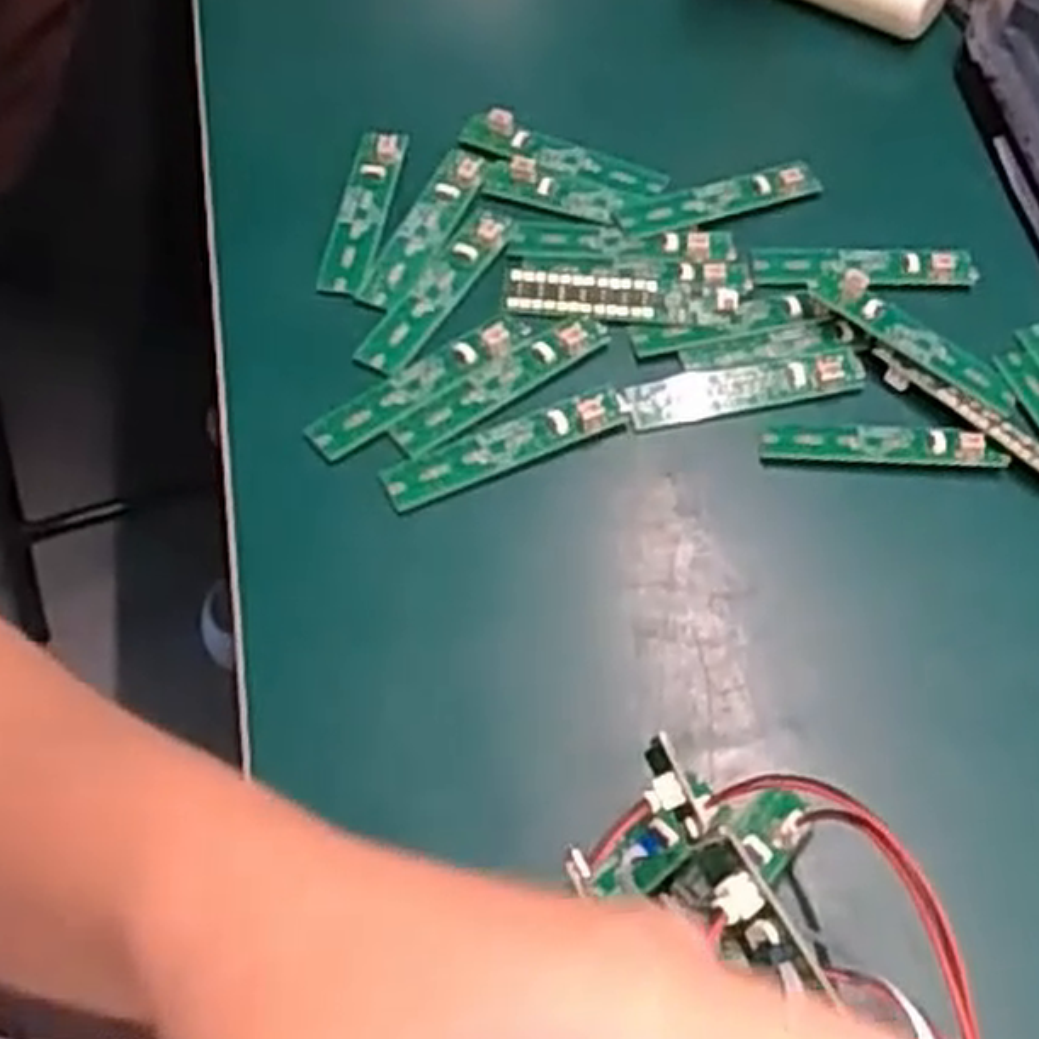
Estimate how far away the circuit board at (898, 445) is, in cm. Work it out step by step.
Endpoints: (758, 449), (1007, 456)
Real size ≈ 8.5 cm
Size in the image = √((1007 - 758)² + (456 - 449)²) = 249 px
Focal length ≈ 1300 px
Depth = focal length · real size / size in the image = 1300 · 8.5 / 249 = 44.4 cm
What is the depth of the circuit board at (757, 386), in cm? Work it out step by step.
Endpoints: (622, 408), (863, 368)
Real size ≈ 8.6 cm
Size in the image = √((863 - 622)² + (408 - 368)²) = 244 px
Depth = focal length · real size / size in the image = 1300 · 8.6 / 244 = 45.8 cm
